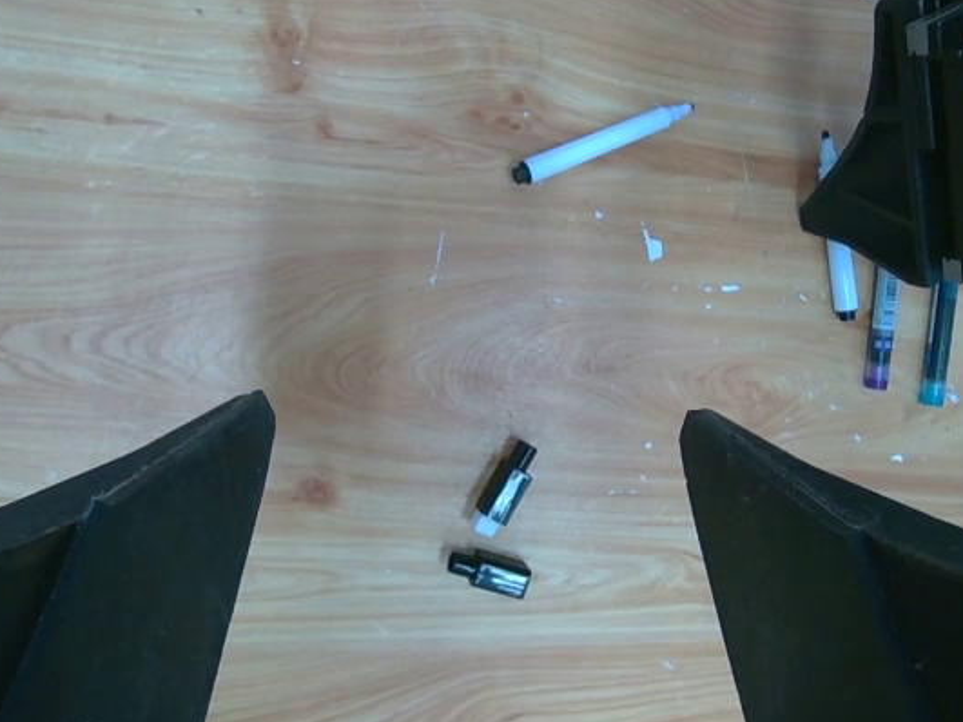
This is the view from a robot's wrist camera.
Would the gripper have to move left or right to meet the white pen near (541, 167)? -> right
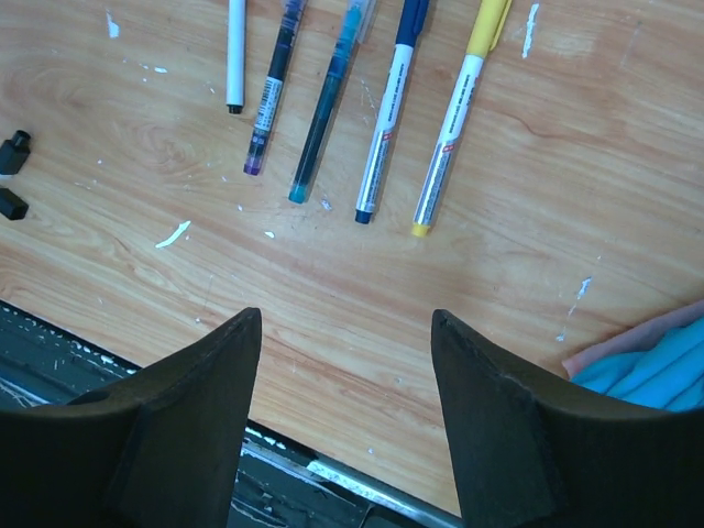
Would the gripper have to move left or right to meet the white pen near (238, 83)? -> left
